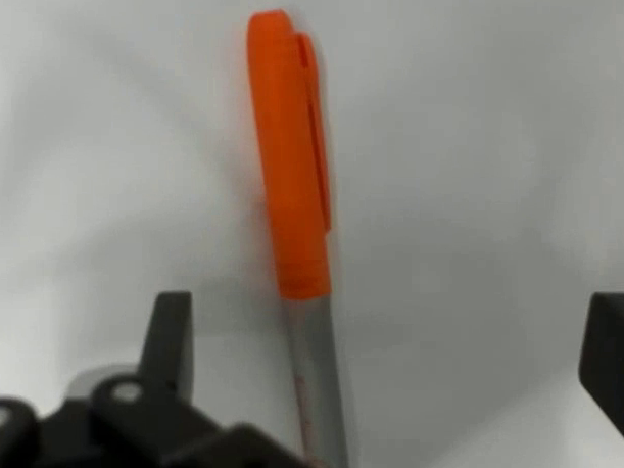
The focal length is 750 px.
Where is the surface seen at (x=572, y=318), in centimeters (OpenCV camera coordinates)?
(6.9, 2.3, 20.7)

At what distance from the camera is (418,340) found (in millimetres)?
194

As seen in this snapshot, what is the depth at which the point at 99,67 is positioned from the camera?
0.156 metres

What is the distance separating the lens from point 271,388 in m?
0.184

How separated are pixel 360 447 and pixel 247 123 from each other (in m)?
0.088

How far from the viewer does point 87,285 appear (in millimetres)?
165

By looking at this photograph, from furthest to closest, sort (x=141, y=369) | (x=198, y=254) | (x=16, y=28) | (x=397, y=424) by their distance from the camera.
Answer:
(x=397, y=424), (x=198, y=254), (x=16, y=28), (x=141, y=369)

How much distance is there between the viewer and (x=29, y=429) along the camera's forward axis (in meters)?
0.103

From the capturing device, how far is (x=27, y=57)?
151 millimetres

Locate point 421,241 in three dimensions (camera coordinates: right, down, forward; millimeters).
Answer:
(27, 2, 188)

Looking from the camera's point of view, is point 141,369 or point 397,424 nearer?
point 141,369

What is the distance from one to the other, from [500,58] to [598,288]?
0.069 metres

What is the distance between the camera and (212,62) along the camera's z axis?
0.163 m

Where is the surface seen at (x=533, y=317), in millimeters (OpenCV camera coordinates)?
(58, 22, 203)

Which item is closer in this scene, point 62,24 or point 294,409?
point 62,24

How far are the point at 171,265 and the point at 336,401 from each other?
2.06 inches

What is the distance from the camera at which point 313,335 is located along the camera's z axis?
0.177 m

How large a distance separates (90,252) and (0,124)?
0.034m

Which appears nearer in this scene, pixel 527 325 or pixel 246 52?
pixel 246 52

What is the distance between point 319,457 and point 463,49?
10.4 cm

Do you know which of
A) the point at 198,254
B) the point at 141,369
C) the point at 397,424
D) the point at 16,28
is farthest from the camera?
the point at 397,424

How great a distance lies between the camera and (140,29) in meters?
0.157

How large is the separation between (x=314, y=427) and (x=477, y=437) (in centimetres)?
4.9
